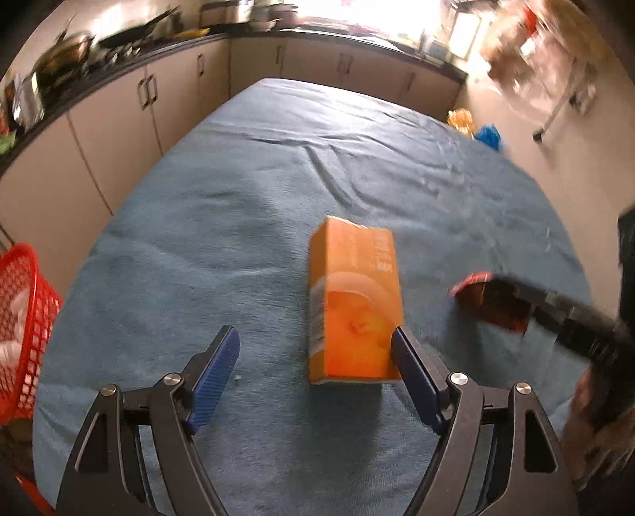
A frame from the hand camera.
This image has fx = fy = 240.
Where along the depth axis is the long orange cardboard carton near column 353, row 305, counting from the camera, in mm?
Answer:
127 millimetres.
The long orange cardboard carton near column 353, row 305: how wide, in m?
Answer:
0.054 metres.
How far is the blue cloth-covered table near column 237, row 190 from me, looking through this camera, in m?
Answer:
0.194 metres.
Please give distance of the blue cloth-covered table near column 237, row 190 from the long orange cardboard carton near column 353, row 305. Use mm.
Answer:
138 millimetres.
